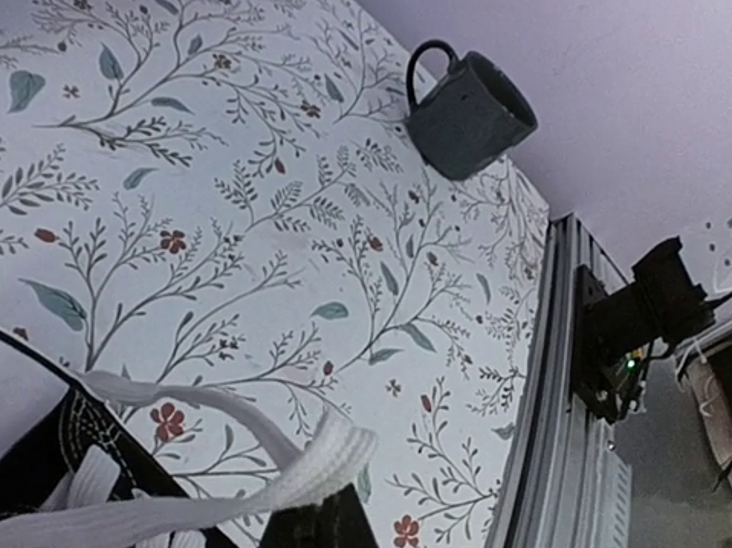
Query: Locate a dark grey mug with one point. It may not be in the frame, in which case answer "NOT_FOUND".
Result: 469,115
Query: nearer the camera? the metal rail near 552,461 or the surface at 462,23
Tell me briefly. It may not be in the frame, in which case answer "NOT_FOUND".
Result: Closer: the metal rail near 552,461
